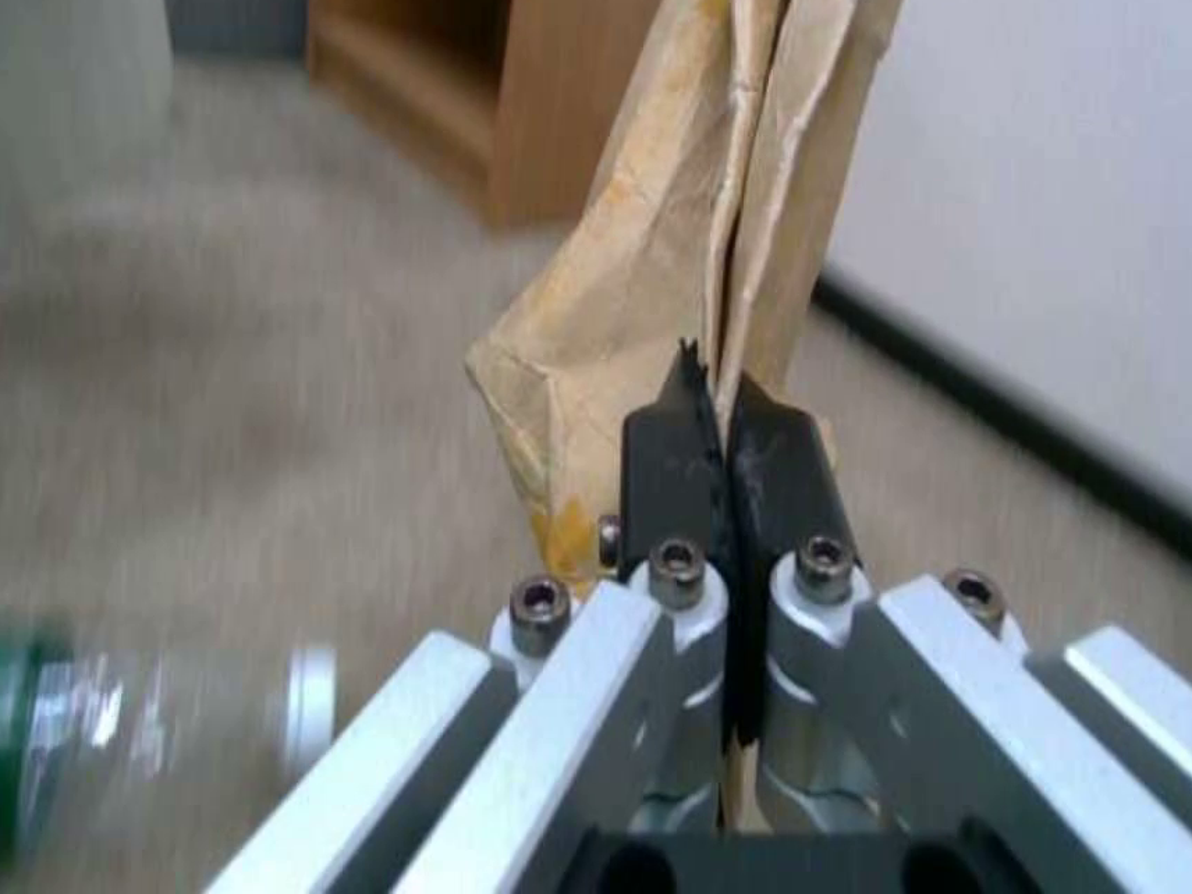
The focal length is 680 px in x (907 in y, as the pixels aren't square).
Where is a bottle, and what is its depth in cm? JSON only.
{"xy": [102, 745], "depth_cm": 24.9}
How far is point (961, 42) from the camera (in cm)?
72.4
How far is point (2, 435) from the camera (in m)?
0.395
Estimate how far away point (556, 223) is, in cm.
81.4
